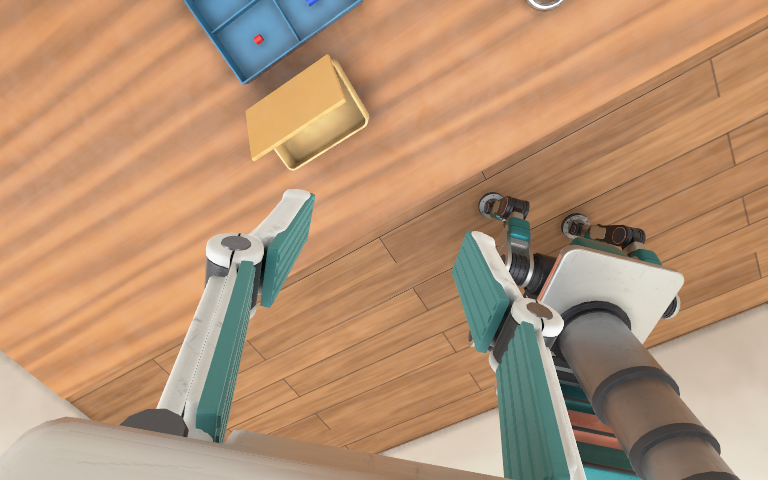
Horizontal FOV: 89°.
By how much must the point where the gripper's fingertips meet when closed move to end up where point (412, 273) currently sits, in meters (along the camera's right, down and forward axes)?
(0.113, 0.128, 1.394)

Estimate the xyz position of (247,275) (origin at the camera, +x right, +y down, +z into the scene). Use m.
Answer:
(-0.038, 0.010, 0.111)

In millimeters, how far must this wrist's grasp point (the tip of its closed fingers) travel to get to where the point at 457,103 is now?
476

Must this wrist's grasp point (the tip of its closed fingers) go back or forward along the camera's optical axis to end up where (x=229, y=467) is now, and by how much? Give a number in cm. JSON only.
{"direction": "back", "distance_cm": 12.7}

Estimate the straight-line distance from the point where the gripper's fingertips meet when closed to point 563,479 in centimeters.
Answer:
11.0

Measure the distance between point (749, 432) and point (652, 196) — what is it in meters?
0.83

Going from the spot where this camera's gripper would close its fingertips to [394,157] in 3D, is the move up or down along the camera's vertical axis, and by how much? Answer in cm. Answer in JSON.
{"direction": "up", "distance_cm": 13.5}

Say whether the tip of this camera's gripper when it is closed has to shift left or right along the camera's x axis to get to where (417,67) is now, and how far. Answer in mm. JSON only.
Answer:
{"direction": "right", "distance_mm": 47}

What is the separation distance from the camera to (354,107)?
0.59 m

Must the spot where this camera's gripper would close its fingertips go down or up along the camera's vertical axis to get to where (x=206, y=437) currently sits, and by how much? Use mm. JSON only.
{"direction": "down", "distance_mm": 32}

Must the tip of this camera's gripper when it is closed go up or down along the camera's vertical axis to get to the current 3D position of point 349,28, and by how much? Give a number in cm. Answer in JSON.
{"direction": "up", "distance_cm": 29.8}

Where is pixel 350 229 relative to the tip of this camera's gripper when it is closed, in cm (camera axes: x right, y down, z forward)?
(-5.8, -2.3, 50.6)

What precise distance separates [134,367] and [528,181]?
188.2cm

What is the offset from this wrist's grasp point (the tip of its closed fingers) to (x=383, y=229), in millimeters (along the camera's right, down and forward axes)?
(-3, -44, 1314)

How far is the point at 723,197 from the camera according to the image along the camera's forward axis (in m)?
1.41

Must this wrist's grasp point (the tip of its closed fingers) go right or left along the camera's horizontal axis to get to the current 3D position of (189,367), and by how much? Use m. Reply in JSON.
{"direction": "left", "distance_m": 0.043}

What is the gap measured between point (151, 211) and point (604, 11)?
0.75 m

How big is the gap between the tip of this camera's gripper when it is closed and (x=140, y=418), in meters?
0.13

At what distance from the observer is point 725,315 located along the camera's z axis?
1.62 meters

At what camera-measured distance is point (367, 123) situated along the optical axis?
0.60m
